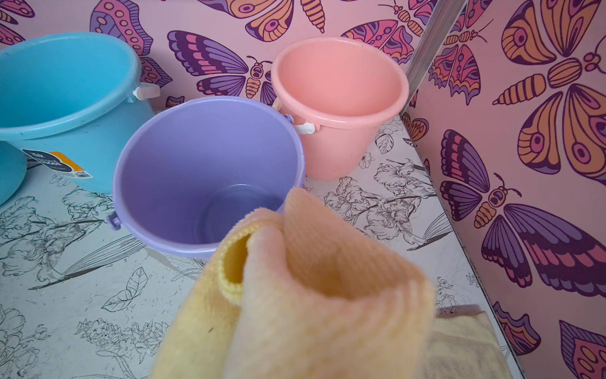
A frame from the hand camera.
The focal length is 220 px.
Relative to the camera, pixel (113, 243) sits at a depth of 35.8 cm.
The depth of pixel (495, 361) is 32.7 cm.
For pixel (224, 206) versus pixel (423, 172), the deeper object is pixel (423, 172).
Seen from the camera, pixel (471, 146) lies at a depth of 42.9 cm.
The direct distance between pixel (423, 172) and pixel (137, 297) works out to 58.1 cm.
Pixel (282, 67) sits 35.1 cm from the camera.
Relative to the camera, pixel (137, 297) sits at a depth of 32.4 cm.
